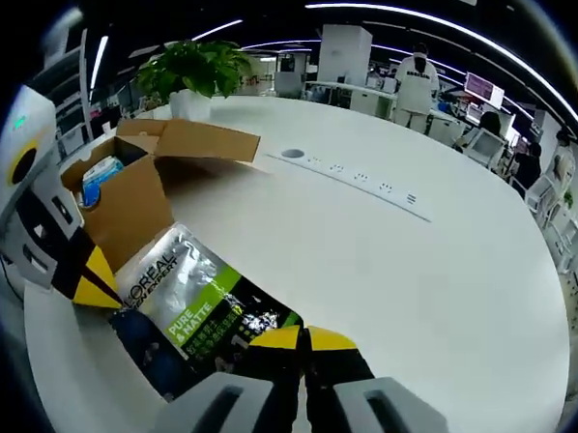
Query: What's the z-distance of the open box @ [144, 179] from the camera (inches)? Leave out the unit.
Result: 6.4
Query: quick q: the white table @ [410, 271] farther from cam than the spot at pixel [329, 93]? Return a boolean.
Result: False
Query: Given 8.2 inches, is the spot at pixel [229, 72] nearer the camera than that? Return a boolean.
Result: False
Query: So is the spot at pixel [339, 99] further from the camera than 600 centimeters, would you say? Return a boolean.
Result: False
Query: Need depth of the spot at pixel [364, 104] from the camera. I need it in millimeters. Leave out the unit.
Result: 2503
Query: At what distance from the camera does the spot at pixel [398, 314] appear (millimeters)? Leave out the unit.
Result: 138
